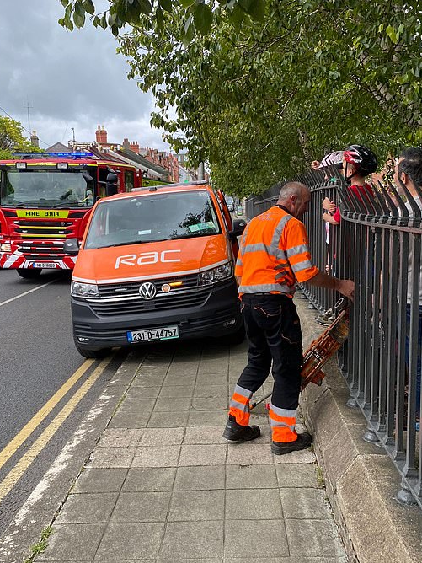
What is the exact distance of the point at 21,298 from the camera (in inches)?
485

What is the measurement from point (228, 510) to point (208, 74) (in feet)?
22.1

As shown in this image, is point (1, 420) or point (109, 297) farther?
point (109, 297)

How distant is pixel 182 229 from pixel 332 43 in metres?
3.04

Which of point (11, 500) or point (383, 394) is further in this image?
point (11, 500)

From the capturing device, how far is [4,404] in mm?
5679

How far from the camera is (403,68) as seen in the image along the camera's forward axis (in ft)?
16.6

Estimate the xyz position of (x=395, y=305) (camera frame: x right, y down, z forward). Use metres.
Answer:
(0.91, 0.12, 2.91)

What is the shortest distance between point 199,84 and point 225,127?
7162mm

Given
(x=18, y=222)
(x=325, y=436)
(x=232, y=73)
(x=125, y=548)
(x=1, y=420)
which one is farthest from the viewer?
(x=18, y=222)

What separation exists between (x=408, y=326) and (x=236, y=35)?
563 centimetres

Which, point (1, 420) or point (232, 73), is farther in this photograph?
point (232, 73)

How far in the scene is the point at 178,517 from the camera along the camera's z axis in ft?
10.6

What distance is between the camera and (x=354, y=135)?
12.7 m

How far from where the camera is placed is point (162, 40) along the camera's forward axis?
9.12m

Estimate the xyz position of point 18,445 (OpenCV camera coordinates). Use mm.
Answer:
(-1540, 1313, 4685)

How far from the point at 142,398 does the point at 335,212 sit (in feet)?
7.69

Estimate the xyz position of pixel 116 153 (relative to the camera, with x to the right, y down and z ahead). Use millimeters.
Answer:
(-12484, -16890, 77085)

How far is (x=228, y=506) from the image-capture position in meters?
3.31

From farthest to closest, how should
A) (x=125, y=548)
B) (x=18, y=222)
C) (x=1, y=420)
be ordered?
(x=18, y=222), (x=1, y=420), (x=125, y=548)

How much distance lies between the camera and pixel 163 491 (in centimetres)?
352

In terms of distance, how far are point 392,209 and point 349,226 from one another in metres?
1.18

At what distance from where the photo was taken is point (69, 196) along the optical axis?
14438mm
